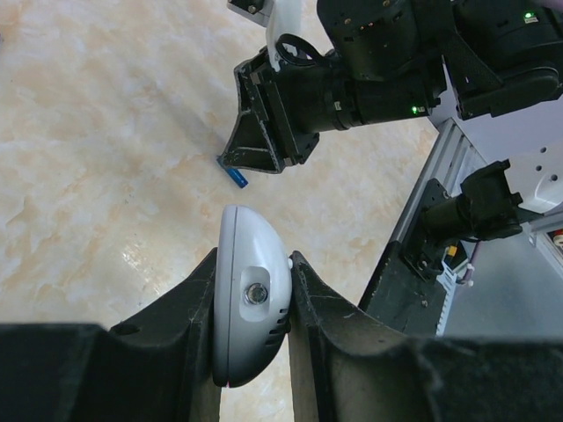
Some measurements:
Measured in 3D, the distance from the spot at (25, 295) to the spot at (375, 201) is 43.9 cm.
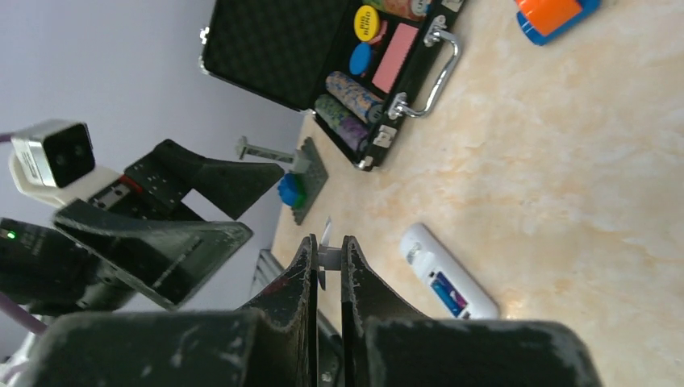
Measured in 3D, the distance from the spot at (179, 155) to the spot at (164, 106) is 42.6 cm.
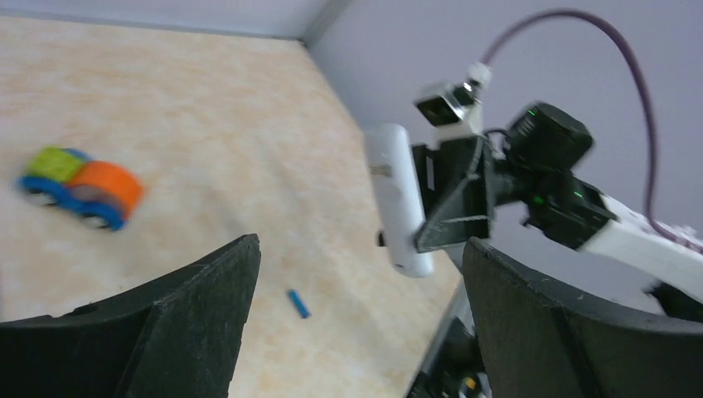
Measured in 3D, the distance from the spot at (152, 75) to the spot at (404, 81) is 54.4 cm.
